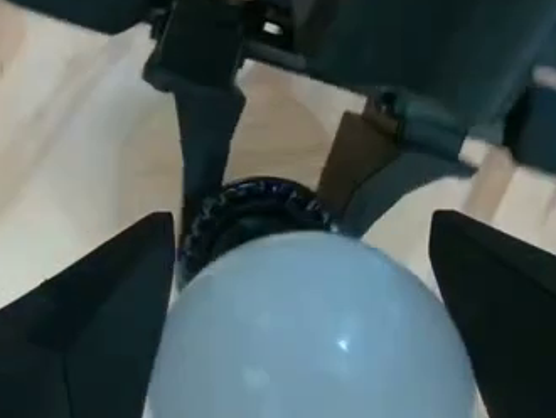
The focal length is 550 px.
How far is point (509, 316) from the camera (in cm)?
8.0
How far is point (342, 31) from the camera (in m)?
0.104
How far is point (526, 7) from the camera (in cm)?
10.5
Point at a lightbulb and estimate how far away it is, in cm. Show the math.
Position in the image: (314, 341)
Edges: (160, 340), (460, 340)
Size in pixels = 460 - 160 = 300 px
Real size ≈ 4.9 cm
Depth = focal length × real size / size in pixels = 550 × 4.9 / 300 = 9.0 cm
